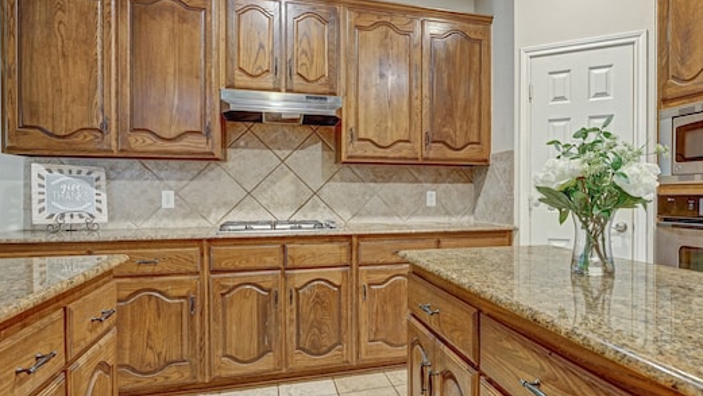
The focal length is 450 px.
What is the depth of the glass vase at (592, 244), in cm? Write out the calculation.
Opposite edges: (599, 218), (599, 276)
True size ≈ 15.9 cm
Size in pixels = 276 − 218 = 58 px
Depth = focal length × true size / size in pixels = 450 × 15.9 / 58 = 123.4 cm
